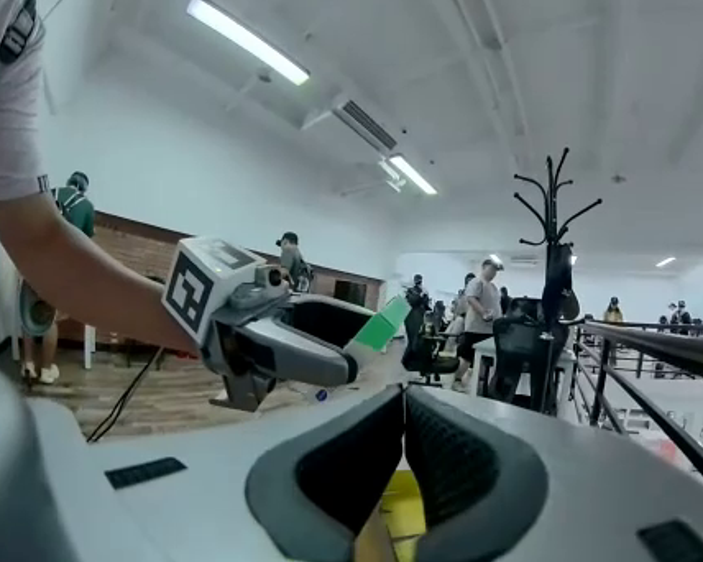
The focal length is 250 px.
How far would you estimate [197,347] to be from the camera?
0.209 meters

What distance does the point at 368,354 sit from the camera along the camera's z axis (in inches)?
7.20

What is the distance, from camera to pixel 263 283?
0.240 metres

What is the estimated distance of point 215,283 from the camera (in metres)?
0.199

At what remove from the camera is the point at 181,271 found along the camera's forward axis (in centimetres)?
21.0

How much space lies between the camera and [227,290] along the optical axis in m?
0.208

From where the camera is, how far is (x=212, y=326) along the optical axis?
200mm
